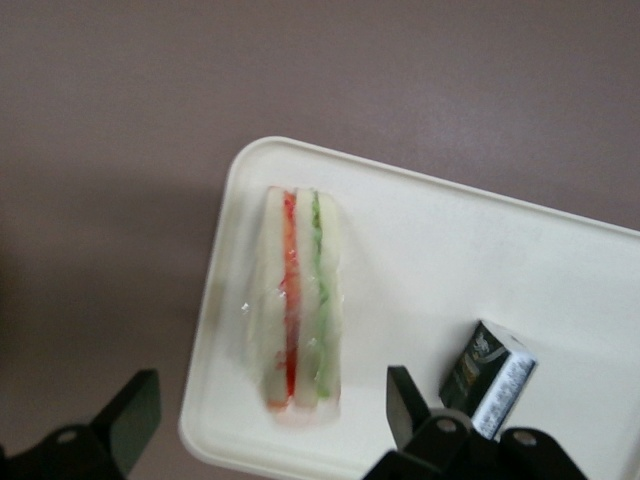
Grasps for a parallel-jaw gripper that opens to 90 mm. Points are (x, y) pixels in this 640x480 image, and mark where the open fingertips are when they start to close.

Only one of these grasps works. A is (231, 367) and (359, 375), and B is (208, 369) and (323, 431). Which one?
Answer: A

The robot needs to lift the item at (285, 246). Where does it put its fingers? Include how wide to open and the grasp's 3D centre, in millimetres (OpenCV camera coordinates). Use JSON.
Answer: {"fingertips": [[237, 322], [352, 389]], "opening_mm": 80, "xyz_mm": [-16, 66, 231]}

